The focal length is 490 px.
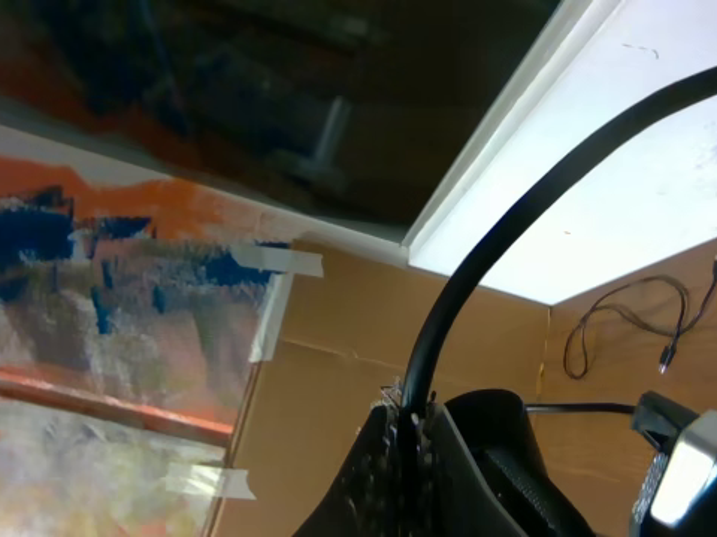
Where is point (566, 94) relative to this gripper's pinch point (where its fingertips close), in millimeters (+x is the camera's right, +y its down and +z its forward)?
(207, -214, 386)

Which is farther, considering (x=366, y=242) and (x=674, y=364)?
(x=366, y=242)

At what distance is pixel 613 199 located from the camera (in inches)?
24.86

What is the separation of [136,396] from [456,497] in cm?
98.7

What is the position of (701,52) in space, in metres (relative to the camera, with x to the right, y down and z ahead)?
(0.297, -0.188, 0.392)

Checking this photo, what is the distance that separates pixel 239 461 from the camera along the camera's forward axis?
91.7 cm

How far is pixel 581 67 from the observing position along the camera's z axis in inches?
17.52

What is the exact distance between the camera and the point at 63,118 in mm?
1091

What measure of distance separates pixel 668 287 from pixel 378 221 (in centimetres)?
58.9

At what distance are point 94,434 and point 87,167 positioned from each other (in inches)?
20.77

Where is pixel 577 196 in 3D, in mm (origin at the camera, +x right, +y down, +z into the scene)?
(304, -101, 648)

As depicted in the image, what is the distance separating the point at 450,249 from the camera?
0.935 m

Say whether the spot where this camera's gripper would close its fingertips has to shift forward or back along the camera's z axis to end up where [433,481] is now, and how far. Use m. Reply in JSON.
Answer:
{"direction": "back", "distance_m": 0.029}

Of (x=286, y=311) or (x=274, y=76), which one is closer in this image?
(x=274, y=76)

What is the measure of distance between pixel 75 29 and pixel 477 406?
2.918 ft

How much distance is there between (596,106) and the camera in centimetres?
48.4

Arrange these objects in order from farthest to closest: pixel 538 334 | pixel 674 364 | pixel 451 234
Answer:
pixel 538 334 > pixel 451 234 > pixel 674 364

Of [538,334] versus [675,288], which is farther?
[538,334]

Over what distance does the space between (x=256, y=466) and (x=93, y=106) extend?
0.783 meters

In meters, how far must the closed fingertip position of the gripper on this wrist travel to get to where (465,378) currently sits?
0.974

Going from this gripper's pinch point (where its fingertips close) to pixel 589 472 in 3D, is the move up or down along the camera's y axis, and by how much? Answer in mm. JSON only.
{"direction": "down", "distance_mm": 311}

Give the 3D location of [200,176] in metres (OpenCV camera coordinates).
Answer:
(-0.333, -0.196, 1.062)

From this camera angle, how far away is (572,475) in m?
0.827

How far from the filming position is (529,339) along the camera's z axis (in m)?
1.065

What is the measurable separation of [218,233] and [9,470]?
1.771 ft

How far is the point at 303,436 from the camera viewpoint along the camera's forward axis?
37.16 inches

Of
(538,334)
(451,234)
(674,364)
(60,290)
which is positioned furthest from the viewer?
(538,334)
